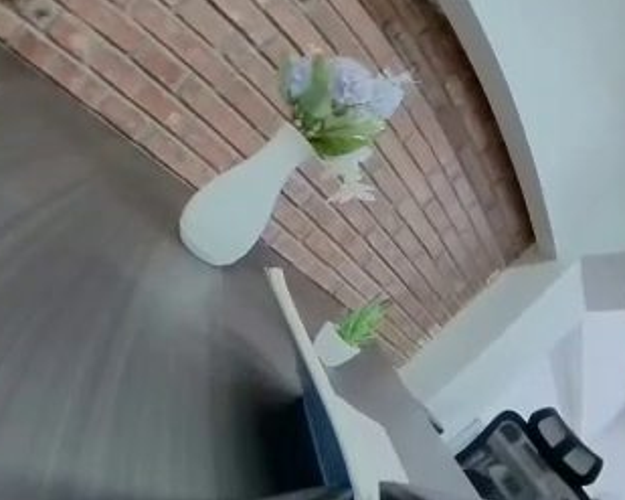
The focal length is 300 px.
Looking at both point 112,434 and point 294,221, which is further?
point 294,221

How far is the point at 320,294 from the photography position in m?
0.792

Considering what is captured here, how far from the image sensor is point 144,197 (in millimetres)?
438

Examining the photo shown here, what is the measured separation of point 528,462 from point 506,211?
95.5cm

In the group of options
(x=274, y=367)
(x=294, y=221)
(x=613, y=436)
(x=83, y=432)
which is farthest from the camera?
(x=613, y=436)

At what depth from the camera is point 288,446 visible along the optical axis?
21.9 cm

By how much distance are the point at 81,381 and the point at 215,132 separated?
0.608 meters

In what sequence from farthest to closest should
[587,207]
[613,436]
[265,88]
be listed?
[613,436], [587,207], [265,88]

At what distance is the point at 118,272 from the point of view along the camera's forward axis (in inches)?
10.13

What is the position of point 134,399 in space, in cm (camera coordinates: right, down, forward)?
(-11.3, 8.4, 16.3)

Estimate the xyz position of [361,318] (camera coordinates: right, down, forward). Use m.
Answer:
(0.069, 0.098, 0.431)

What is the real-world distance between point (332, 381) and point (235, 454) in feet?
0.781

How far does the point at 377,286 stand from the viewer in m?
0.930

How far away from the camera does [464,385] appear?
97.5 cm

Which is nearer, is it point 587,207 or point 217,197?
point 217,197

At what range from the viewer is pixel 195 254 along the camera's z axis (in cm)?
41.1

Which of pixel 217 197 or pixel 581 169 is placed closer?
pixel 217 197

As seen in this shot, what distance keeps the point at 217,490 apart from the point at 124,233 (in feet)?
0.904

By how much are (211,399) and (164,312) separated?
0.094 metres

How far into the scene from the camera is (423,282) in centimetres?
97.8

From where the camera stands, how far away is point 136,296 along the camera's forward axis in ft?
0.818

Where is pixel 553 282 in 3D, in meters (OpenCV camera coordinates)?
(0.852, 0.069, 0.897)

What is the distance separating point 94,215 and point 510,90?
0.838 m
